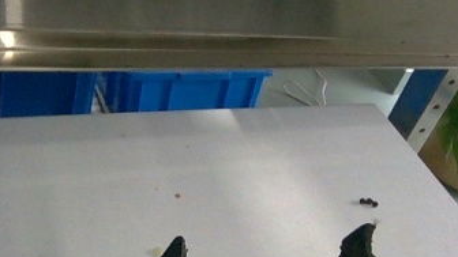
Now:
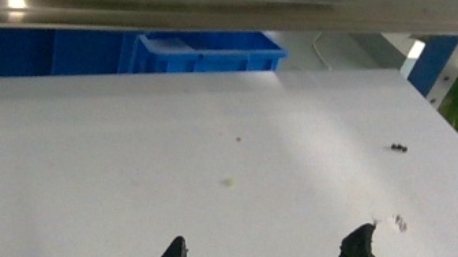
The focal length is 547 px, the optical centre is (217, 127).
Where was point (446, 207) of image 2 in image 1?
out of view
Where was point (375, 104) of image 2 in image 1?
[346, 147]
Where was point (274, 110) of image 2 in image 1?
[226, 158]
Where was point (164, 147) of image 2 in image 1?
[86, 208]
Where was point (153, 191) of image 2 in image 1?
out of view
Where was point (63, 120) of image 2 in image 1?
out of view
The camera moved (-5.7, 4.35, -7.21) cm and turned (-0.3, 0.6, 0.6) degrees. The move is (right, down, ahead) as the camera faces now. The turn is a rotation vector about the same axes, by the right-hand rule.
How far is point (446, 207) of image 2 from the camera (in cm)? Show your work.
Same point in image 1: out of view, so can't triangulate
Depth by eye ≈ 52.4 cm
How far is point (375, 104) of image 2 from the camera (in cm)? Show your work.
Same point in image 1: (346, 147)
Lens distortion: small
Without the rotation = (346, 147) rotated by (0.3, -0.6, -0.6) degrees = (340, 143)
Shift in y = 143 − 104 = 39 px
Pixels from centre = 143 − 127 = 16 px
Depth = (focal length × move down − pixels from centre × move ahead) ÷ shift = (547 × 4.35 − 16 × (-7.21)) ÷ 39 = (2379.45 − (-115.36)) ÷ 39 = 2494.81 ÷ 39 = 64.0 cm
